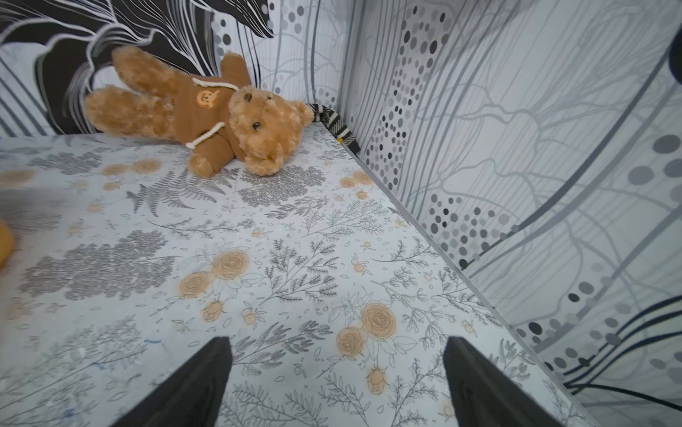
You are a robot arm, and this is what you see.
1. What distance separates the point at 139,333 from the camera? (Unit: centimeters)
21.8 cm.
2. I need to know which of the point at 137,95 and the point at 475,311 is farther from the camera.
The point at 137,95.
3. what depth is the point at 559,101 at
(Unit: centimeters)
26.0 cm.
4. Would you say the point at 270,289 lies more than 56 cm from where the camera is?
No.
